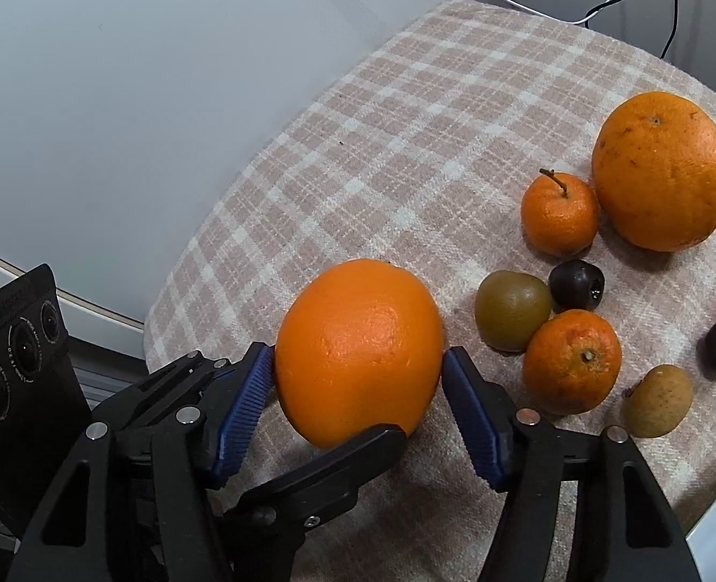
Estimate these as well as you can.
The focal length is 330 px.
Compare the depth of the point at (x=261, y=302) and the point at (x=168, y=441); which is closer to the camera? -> The point at (x=168, y=441), it seems.
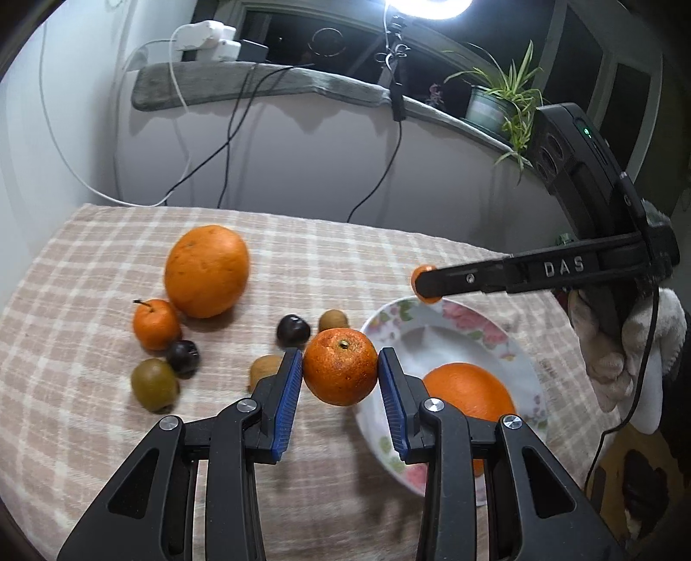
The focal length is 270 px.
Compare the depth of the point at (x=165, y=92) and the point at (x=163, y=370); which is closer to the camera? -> The point at (x=163, y=370), it seems.
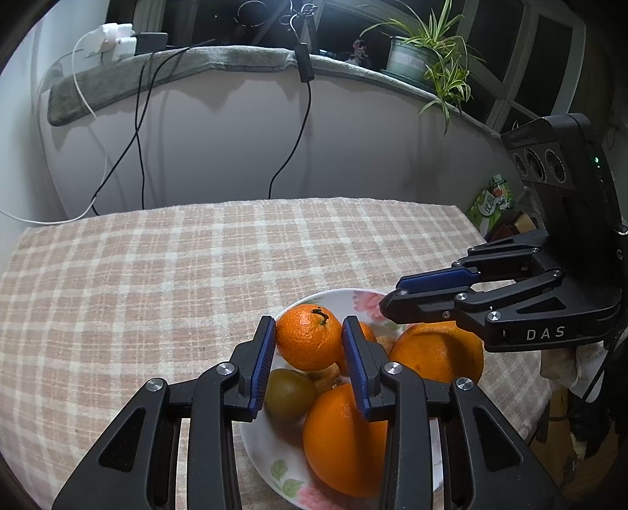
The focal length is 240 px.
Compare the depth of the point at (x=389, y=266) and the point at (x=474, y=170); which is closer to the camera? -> The point at (x=389, y=266), it seems.
